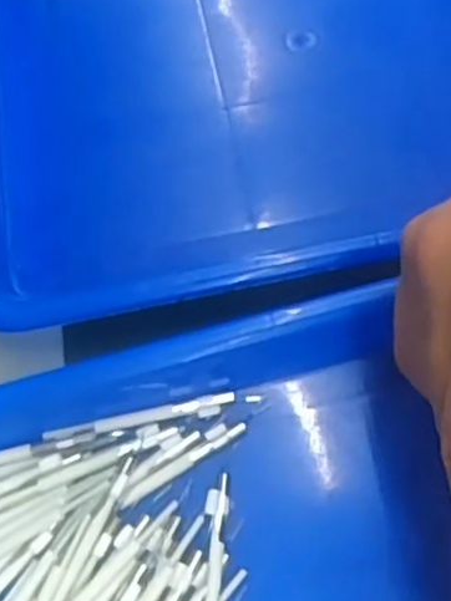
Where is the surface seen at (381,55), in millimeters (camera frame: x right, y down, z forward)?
(74, -116, 350)

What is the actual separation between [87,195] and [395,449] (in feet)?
0.549

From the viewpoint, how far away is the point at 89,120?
0.353 metres

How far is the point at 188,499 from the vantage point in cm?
28.0

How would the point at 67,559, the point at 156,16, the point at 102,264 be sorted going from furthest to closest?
1. the point at 156,16
2. the point at 102,264
3. the point at 67,559

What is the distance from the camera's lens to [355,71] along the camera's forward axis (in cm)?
34.7

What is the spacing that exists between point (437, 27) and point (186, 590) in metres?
0.270

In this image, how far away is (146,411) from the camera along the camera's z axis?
288 millimetres

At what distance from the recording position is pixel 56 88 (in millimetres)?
354

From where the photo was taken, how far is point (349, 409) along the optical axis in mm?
292

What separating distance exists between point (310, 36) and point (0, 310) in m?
0.193

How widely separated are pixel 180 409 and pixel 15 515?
2.67 inches

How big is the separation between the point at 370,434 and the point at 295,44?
18.5 centimetres

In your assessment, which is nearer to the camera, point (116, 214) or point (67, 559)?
point (67, 559)

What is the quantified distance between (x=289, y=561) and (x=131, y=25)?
0.258 m

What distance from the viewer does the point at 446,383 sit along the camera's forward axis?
196 mm

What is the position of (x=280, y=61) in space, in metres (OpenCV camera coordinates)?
(0.027, -0.115, 0.355)

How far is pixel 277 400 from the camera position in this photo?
29.2 cm

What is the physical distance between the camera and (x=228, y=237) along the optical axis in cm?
32.1

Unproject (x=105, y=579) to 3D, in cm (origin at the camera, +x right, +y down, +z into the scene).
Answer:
(-4.0, 9.2, 26.6)

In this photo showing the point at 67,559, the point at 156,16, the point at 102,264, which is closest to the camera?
the point at 67,559

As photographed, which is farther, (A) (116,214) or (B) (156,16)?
(B) (156,16)

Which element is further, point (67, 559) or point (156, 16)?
point (156, 16)
